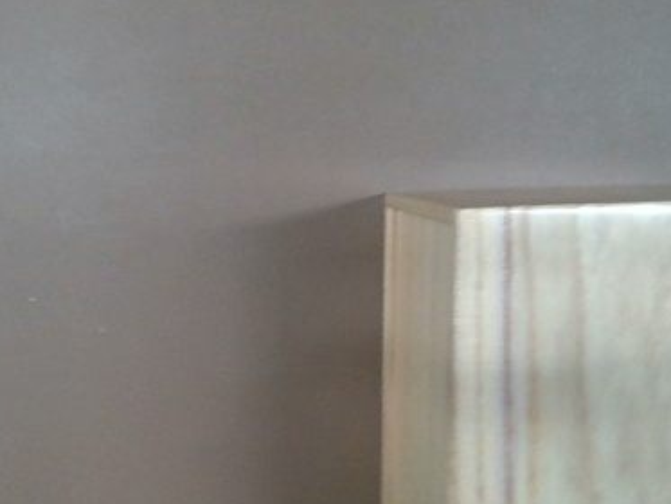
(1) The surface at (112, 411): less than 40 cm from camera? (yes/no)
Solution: No
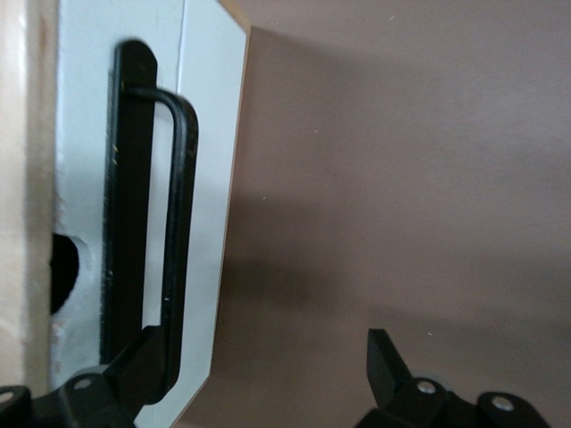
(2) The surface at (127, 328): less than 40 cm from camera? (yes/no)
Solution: Yes
